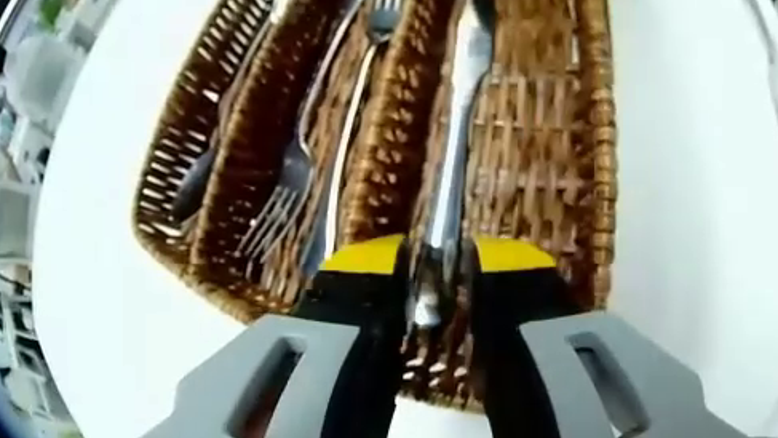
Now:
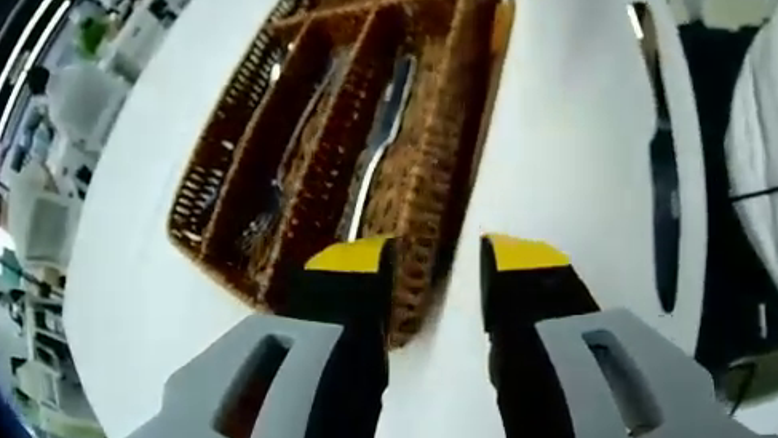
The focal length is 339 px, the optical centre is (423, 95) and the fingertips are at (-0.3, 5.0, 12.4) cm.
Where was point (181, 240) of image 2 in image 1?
[153, 237]
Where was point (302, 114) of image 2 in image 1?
[329, 43]
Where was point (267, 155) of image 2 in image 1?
[279, 102]
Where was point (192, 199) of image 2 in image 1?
[165, 175]
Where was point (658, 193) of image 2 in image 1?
out of view
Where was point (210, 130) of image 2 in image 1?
[188, 75]
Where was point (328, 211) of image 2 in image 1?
[399, 180]
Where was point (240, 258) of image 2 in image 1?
[247, 264]
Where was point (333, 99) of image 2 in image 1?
[393, 16]
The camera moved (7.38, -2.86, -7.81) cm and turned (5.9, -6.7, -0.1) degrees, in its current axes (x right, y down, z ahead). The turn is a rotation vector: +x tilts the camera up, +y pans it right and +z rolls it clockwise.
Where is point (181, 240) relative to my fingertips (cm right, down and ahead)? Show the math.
Match in image 1: (153, 237)
Lens distortion: too large to triangulate
Depth by eye ≈ 22.5 cm
Right of the camera ≈ -21.7 cm
Down from the camera ≈ 13.0 cm
From the fingertips = (right, down, depth) - fingertips = (-21.7, 13.0, 22.5) - (-0.3, 5.0, 12.4) = (-21.4, 8.0, 10.1) cm
Between the fingers? no
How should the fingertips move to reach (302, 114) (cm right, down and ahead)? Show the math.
Match in image 1: (329, 43)
Lens distortion: small
Without the rotation = (329, 43) rotated by (-5.9, 6.7, 0.1) degrees = (371, 79)
Parallax in x = 371 - 302 = 69 px
Pixels from centre = 371 - 423 = -52 px
Depth = (focal length × move right - pixels from centre × move ahead) / parallax = (339 × 7.38 - (-52) × (-7.81)) / 69 = (2501.82 - 406.12) / 69 = 2095.7 / 69 = 30.4 cm
Right of the camera ≈ -11.3 cm
Down from the camera ≈ 1.8 cm
From the fingertips = (right, down, depth) - fingertips = (-11.3, 1.8, 30.4) - (-0.3, 5.0, 12.4) = (-11.0, -3.2, 18.0) cm
Between the fingers? no
